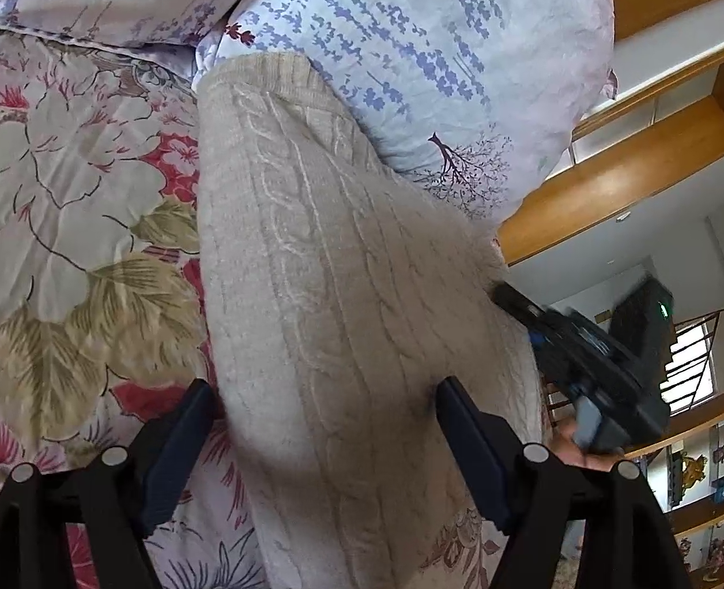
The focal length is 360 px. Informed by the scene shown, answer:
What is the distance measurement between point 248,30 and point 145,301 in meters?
0.15

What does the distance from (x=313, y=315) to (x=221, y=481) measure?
0.06 m

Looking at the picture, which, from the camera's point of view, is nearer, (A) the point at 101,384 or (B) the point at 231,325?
(A) the point at 101,384

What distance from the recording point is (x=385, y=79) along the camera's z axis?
0.19m

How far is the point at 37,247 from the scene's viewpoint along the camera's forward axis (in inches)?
2.90

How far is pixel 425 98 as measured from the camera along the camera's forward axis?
20.6cm

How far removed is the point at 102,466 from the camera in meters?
0.06

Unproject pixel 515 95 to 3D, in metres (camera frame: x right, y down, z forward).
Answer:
(0.128, -0.159, 0.234)

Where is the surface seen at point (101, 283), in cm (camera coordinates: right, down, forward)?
(-8.5, -0.4, 9.3)

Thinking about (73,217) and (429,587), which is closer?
(73,217)

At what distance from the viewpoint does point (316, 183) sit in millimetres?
130

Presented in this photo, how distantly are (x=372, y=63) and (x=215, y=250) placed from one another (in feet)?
0.48

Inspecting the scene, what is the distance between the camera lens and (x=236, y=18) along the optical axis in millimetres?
144

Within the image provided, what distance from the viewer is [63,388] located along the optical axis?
0.231 feet

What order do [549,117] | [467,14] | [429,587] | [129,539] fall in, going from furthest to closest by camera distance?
[549,117]
[467,14]
[429,587]
[129,539]

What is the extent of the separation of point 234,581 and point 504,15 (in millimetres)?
343

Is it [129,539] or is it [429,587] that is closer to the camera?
[129,539]

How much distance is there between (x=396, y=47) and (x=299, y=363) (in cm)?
18.6

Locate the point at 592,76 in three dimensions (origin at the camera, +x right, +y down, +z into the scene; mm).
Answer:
(263, -237, 274)

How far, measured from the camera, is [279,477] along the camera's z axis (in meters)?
0.09

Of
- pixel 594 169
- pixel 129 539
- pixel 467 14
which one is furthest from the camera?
pixel 594 169

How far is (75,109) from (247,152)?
0.08 meters

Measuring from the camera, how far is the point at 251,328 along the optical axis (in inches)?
4.10
